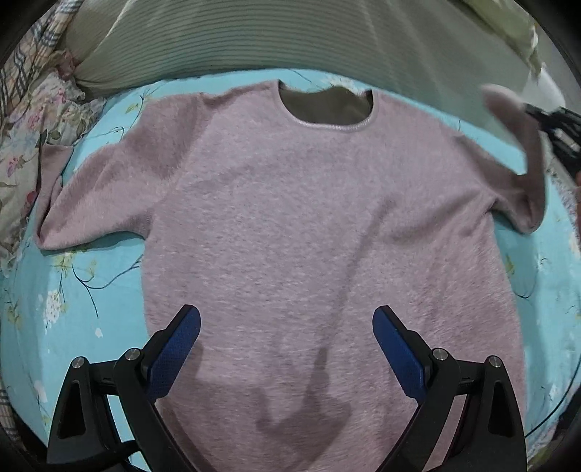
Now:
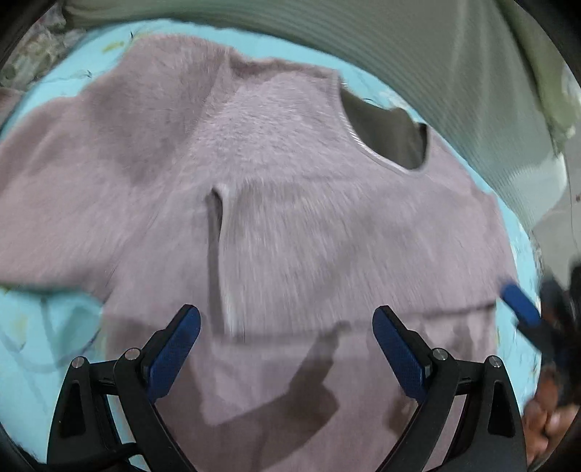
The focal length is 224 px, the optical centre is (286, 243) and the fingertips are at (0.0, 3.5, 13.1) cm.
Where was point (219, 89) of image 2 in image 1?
[201, 119]
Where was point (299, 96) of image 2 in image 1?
[251, 107]
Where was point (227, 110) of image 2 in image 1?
[207, 130]
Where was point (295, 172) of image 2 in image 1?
[250, 151]
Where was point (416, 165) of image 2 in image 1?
[357, 121]
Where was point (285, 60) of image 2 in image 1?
[240, 86]
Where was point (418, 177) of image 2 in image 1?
[358, 128]
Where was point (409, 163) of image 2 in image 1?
[350, 121]
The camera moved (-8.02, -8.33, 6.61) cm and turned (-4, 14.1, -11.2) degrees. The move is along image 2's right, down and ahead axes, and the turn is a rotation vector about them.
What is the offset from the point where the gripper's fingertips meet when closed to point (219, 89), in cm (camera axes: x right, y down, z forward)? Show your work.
In image 1: (201, 119)
Lens distortion: too large to triangulate
Estimated depth ~ 13.7 cm
Right of the camera ~ -5.1 cm
Down from the camera ~ -11.9 cm
Offset = (right, down, depth) - fingertips = (-5.1, -11.9, 13.7) - (0.0, 3.5, 13.1) = (-5.1, -15.4, 0.6) cm
Between the fingers? no
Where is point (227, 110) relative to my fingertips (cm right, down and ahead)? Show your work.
In image 1: (207, 130)
Lens distortion: too large to triangulate
Estimated depth ~ 14.3 cm
Right of the camera ~ -4.4 cm
Down from the camera ~ -9.9 cm
Offset = (right, down, depth) - fingertips = (-4.4, -9.9, 14.3) - (0.0, 3.5, 13.1) = (-4.4, -13.4, 1.2) cm
Between the fingers? no
